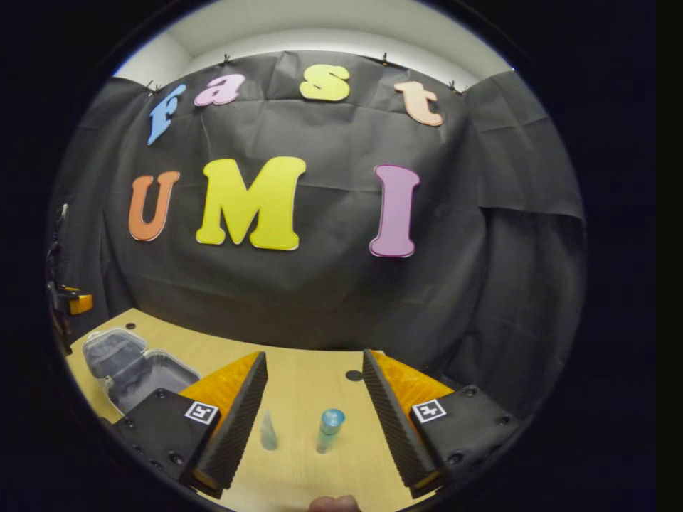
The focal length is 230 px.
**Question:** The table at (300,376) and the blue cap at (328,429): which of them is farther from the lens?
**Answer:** The farther one is the table.

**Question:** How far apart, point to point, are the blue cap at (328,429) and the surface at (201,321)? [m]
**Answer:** I get 0.638 m.

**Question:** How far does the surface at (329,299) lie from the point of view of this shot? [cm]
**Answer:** About 67.4 cm from the camera.

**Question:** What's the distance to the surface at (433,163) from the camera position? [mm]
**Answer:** 705 mm from the camera.

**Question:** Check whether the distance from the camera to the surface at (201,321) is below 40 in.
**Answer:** yes

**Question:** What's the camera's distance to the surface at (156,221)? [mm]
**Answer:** It's about 645 mm away.

